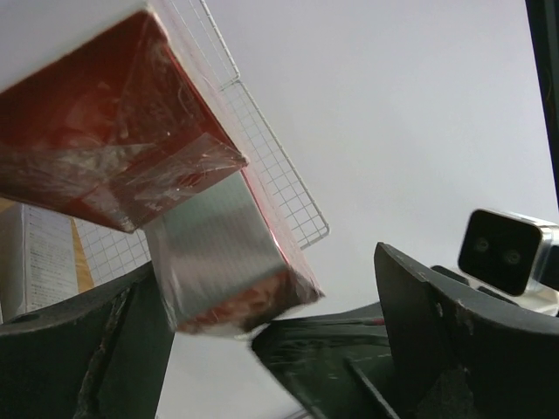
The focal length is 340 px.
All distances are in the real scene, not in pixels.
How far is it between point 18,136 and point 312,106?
50.8 cm

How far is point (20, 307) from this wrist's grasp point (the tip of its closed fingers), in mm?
173

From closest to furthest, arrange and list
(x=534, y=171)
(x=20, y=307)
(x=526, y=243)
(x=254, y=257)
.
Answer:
(x=254, y=257)
(x=526, y=243)
(x=20, y=307)
(x=534, y=171)

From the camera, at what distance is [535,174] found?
64.5 cm

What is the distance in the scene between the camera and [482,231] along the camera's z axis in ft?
0.65

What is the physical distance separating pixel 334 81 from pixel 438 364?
49.4 centimetres

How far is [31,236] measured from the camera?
0.24m

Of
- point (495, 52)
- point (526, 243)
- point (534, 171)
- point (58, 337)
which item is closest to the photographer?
point (58, 337)

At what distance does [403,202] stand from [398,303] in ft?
1.75

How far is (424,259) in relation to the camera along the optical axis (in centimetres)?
67.6

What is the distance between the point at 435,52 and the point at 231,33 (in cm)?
32.0

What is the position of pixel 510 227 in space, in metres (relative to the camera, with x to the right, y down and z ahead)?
(0.125, 0.009, 0.187)

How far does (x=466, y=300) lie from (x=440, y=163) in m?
0.58

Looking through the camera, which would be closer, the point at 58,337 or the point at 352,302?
the point at 58,337

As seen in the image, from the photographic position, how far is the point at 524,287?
18.1cm

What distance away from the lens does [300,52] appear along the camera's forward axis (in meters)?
0.50

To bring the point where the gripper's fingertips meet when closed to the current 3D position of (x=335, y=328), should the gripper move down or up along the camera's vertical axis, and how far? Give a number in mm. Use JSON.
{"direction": "down", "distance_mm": 27}

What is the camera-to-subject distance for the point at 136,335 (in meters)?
0.10

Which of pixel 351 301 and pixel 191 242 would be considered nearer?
pixel 191 242

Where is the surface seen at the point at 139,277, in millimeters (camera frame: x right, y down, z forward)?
(-44, 20, 104)

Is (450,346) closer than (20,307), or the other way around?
(450,346)

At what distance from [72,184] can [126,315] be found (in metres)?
0.04

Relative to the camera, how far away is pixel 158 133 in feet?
0.20

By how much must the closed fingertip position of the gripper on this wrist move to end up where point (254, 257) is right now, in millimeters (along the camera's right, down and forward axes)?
(-6, -6, -57)

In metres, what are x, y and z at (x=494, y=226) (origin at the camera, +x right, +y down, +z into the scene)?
(0.120, 0.009, 0.194)

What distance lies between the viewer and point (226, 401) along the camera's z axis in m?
0.73

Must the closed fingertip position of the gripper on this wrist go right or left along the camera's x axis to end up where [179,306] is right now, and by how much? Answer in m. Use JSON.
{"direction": "left", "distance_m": 0.026}
